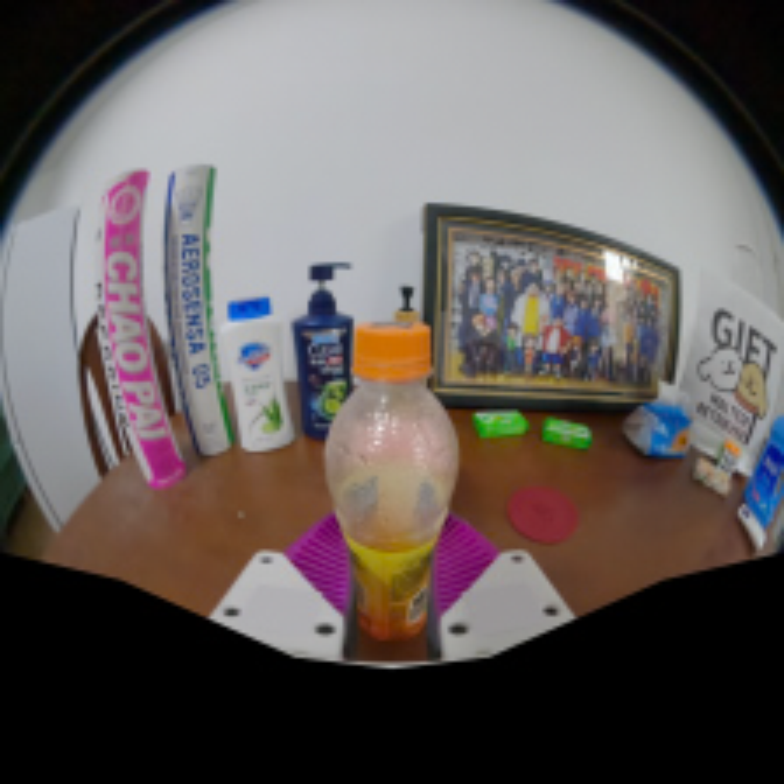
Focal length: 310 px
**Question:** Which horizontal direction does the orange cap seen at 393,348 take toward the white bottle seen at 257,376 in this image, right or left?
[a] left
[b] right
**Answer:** a

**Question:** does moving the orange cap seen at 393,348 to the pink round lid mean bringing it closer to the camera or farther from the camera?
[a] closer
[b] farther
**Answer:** b

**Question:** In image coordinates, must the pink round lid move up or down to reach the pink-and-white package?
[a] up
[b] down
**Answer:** a

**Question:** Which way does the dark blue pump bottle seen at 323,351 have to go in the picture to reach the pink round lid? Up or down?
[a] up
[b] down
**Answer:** b

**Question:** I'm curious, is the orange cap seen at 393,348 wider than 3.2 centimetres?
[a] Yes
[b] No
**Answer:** b

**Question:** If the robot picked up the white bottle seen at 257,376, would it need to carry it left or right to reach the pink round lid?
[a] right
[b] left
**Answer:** a

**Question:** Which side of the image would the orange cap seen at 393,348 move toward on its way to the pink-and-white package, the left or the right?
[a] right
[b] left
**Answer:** b

